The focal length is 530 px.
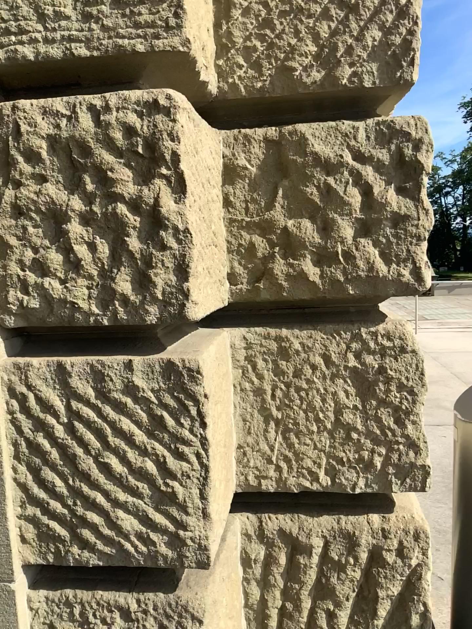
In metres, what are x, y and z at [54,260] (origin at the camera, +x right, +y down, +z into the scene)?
(-0.36, -0.09, 1.03)

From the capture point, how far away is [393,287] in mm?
1317

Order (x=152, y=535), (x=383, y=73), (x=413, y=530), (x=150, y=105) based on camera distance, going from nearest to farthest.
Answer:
(x=150, y=105) < (x=152, y=535) < (x=383, y=73) < (x=413, y=530)

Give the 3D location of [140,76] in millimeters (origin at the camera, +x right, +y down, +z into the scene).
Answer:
(-191, -466, 1057)

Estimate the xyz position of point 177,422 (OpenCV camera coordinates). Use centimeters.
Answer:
(-11, 23, 104)

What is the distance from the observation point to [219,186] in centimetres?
116

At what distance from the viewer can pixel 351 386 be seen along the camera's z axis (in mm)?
1359

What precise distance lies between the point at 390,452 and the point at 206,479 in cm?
54

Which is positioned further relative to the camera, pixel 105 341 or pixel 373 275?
pixel 373 275

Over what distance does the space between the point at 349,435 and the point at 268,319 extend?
1.21ft

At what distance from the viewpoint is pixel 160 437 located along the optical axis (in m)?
1.05

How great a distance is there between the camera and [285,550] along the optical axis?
1412mm

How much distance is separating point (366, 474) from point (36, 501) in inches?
31.7

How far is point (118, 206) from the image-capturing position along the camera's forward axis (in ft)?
3.30

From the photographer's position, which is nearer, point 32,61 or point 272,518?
point 32,61

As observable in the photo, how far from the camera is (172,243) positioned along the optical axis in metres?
1.00

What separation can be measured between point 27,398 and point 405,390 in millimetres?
894

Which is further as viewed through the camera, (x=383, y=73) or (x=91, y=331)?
(x=383, y=73)

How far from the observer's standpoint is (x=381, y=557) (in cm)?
138

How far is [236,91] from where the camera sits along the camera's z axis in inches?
51.2

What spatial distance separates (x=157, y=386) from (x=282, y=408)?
0.46 metres

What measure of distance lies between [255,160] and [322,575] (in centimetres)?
110

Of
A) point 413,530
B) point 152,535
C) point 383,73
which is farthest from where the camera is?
point 413,530
